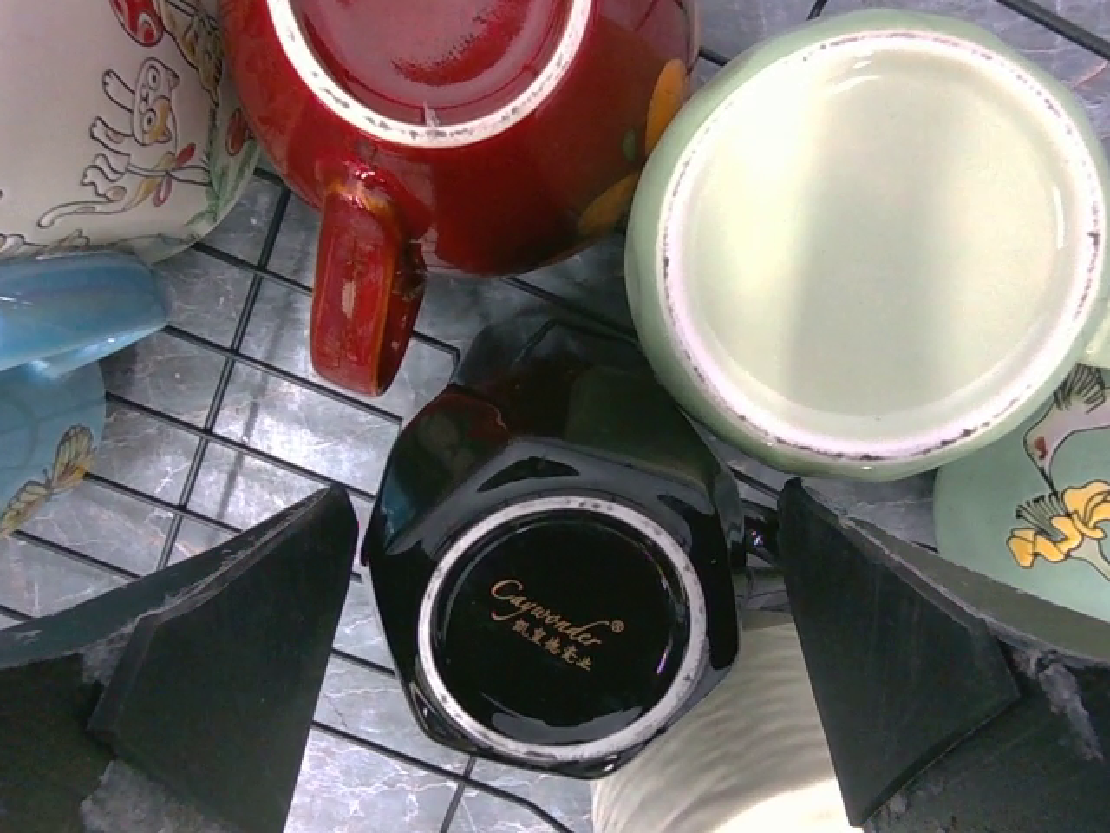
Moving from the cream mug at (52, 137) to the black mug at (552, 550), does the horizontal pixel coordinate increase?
yes
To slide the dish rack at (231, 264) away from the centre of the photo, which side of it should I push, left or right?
right
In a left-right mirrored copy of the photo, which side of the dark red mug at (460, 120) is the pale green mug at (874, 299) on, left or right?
left
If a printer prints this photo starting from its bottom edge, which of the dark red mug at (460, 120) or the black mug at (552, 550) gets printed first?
the black mug
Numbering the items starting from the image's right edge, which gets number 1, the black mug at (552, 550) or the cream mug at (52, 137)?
the black mug
